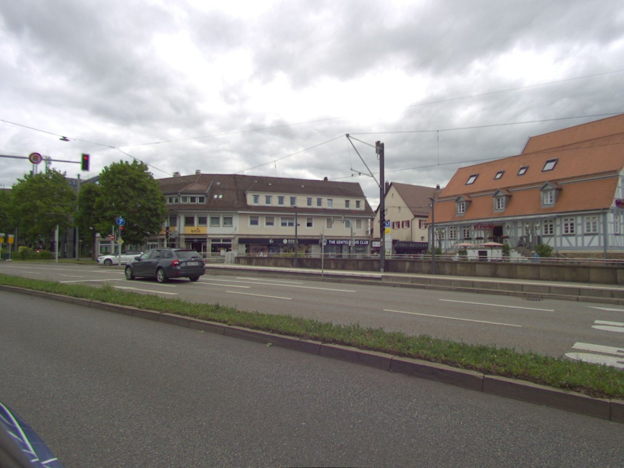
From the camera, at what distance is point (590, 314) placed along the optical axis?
927 cm

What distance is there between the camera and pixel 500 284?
55.5 feet

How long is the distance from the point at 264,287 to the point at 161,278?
4.27 m

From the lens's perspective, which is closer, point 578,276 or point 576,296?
point 576,296

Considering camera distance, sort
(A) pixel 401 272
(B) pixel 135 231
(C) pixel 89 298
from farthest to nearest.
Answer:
1. (B) pixel 135 231
2. (A) pixel 401 272
3. (C) pixel 89 298

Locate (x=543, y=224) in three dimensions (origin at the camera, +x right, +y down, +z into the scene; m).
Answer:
(19.89, -0.79, 32.73)

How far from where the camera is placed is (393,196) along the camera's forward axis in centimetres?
6746

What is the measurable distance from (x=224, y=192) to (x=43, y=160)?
34.1 meters

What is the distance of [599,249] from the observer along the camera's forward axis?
28979 millimetres

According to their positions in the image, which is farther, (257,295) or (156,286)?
(156,286)

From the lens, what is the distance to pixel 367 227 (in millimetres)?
57679

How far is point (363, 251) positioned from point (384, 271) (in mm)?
35704

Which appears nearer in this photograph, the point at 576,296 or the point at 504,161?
the point at 576,296

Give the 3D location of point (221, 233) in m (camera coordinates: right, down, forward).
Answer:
(-12.00, -0.10, 52.17)

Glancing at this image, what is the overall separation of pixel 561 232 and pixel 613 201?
4.18 m

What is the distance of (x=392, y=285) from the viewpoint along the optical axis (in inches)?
638

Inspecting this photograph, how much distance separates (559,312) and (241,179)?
170 ft

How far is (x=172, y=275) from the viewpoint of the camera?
1606 centimetres

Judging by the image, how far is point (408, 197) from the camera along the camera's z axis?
66.6 meters

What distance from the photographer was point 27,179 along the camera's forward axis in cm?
6653

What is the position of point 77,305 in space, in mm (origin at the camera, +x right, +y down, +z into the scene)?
(-5702, 1703, 9706)

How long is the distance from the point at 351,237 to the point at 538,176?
26984 millimetres

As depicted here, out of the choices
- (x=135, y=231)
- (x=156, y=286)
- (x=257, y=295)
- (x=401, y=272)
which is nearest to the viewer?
(x=257, y=295)
